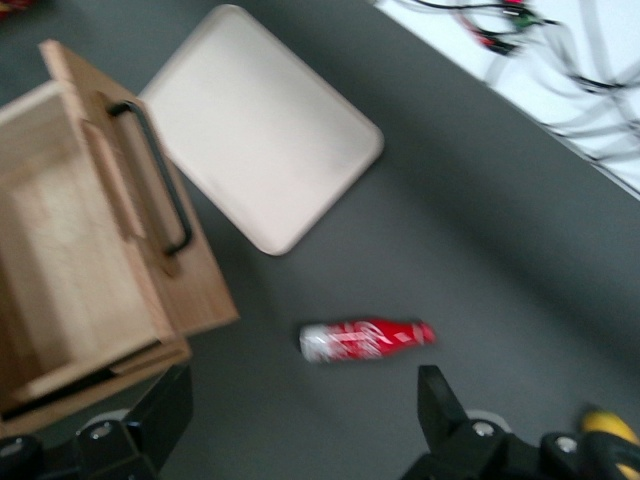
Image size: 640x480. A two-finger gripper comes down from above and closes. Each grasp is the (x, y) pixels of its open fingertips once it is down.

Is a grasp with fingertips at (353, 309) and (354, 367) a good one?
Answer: Yes

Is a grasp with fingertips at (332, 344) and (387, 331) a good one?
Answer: No

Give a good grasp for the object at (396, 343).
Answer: [[364, 313], [369, 360]]

